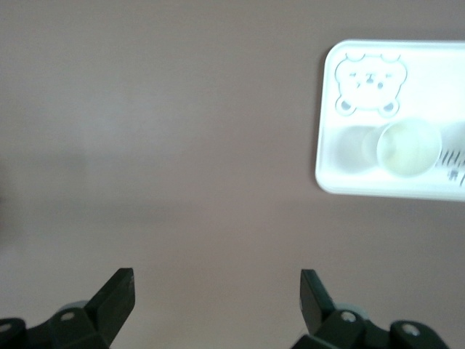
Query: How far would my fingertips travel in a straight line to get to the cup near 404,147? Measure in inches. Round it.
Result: Approximately 15 in
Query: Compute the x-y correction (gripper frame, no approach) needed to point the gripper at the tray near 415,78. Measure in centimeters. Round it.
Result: 27 cm to the right and 18 cm up
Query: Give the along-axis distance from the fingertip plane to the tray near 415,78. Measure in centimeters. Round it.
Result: Approximately 26 cm
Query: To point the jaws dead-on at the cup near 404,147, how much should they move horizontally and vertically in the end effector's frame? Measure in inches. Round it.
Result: 10 in to the right and 3 in up
